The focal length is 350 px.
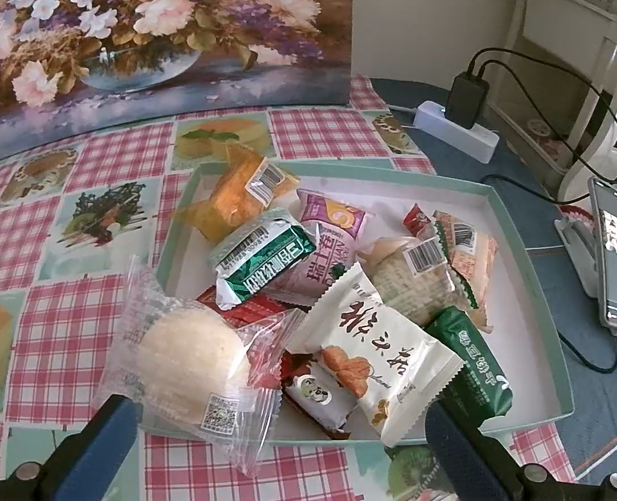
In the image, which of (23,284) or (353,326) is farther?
(23,284)

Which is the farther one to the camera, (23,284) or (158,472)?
(23,284)

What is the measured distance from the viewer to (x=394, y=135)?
414 mm

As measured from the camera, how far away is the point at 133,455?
0.163 metres

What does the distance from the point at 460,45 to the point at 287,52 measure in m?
0.342

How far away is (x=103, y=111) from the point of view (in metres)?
0.391

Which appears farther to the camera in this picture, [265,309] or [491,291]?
[491,291]

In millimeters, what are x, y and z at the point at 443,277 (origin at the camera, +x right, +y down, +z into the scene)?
(85, 15, 207)

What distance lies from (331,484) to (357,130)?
380 mm

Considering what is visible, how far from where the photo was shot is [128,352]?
138mm

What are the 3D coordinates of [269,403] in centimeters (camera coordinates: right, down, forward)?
(-1.8, 7.1, 15.1)

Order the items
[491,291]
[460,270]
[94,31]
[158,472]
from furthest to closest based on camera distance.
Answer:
[94,31] → [491,291] → [460,270] → [158,472]

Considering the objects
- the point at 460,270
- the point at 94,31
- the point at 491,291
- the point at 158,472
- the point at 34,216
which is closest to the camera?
the point at 158,472

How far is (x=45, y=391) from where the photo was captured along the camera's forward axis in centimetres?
18.0

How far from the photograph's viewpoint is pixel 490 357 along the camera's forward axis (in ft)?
0.599

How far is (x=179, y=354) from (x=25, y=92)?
0.484 meters

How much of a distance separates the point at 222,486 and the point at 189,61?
45.6 cm

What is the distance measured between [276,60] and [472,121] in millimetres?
262

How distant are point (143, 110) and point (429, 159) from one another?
372 mm

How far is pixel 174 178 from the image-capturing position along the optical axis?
332mm

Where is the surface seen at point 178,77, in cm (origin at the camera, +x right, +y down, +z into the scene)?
(-16.3, -23.3, 39.3)

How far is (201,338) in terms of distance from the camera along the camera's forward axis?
145 millimetres

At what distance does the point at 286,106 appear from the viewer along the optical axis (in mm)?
446
